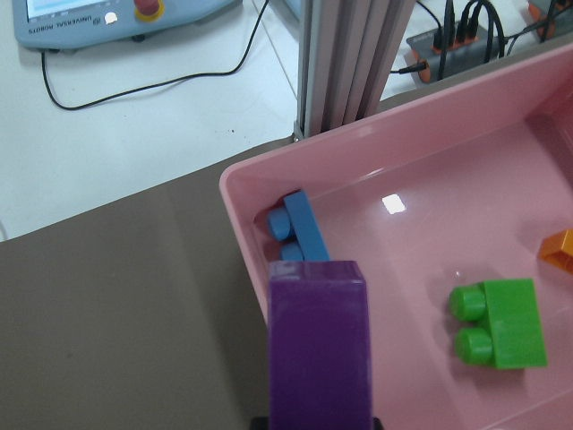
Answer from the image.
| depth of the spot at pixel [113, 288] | 36.0 centimeters |
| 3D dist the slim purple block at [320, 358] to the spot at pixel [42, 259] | 33.5 centimeters |
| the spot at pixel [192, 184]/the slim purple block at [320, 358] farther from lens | The spot at pixel [192, 184] |
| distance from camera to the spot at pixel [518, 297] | 31.8 centimeters |
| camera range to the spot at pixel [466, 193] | 37.5 centimeters |
